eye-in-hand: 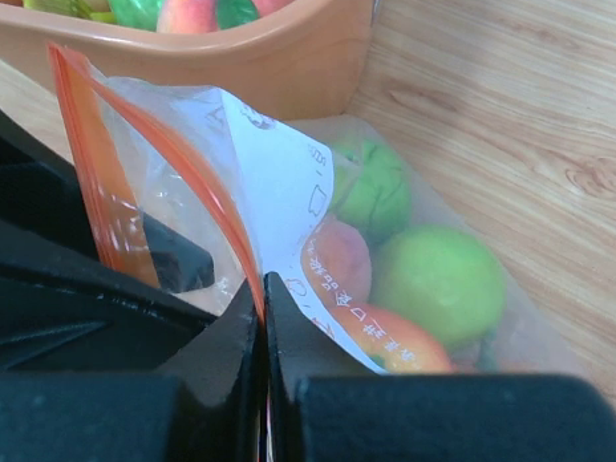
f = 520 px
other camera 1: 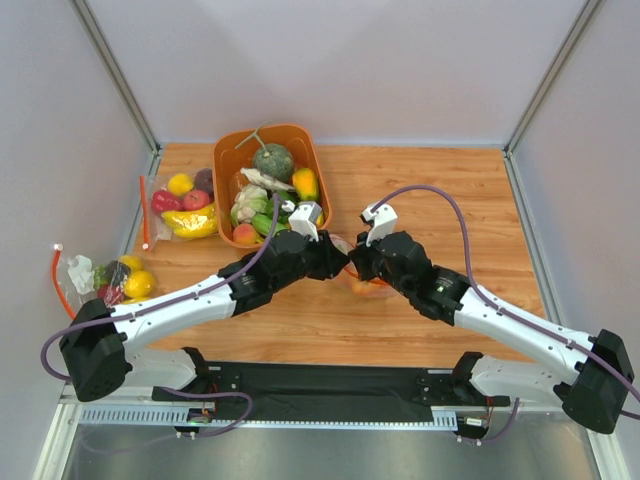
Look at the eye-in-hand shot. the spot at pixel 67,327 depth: 10.3 centimetres
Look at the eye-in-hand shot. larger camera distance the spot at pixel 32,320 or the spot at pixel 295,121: The spot at pixel 295,121
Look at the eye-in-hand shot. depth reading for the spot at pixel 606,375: 30.4 centimetres
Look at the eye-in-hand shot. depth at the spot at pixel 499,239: 32.9 centimetres
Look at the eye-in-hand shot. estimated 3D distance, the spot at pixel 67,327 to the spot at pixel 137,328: 1.5 centimetres
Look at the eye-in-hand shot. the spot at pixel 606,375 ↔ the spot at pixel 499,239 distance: 9.5 centimetres
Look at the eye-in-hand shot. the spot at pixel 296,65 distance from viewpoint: 23.2 centimetres
